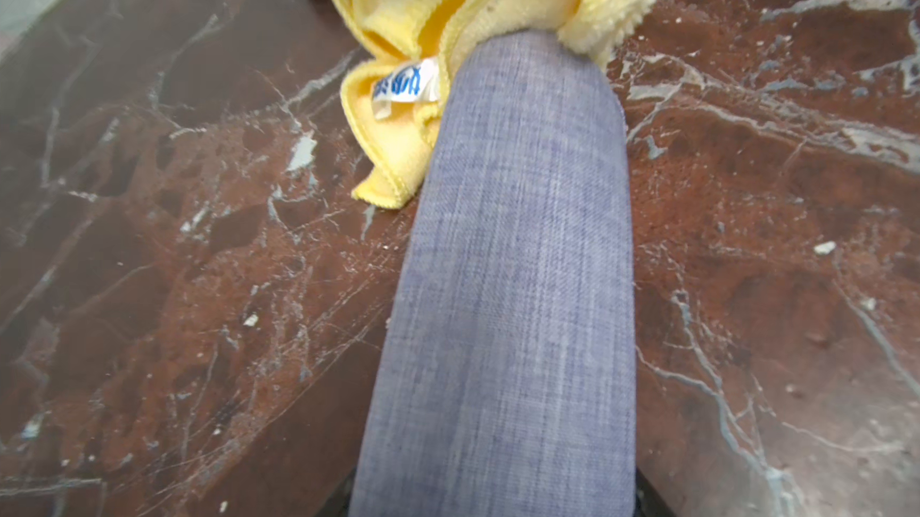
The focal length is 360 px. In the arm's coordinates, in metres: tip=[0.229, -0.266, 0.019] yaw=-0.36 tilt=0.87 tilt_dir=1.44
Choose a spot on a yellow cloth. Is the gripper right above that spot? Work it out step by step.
Yellow cloth: at (411, 9)
Going straight down, the gripper lands at: (506, 476)
Gap right in the picture: about -0.031 m
Gap up in the picture: about 0.164 m
Picture right, in the arm's axes = (cos(yaw), sin(yaw)) = (cos(-0.36), sin(-0.36)) = (0.936, -0.352)
Picture up, in the arm's axes = (-sin(yaw), cos(yaw)) = (0.352, 0.936)
Move = gap right * picture right + gap up * picture up = -0.031 * (0.936, -0.352) + 0.164 * (0.352, 0.936) = (0.029, 0.164) m
Goal = tip + move = (0.229, -0.266) + (0.029, 0.164) = (0.258, -0.102) m
Distance to move = sqrt(0.029^2 + 0.164^2) = 0.167 m
Lined up (within 0.02 m)? 0.167 >= 0.02, so no
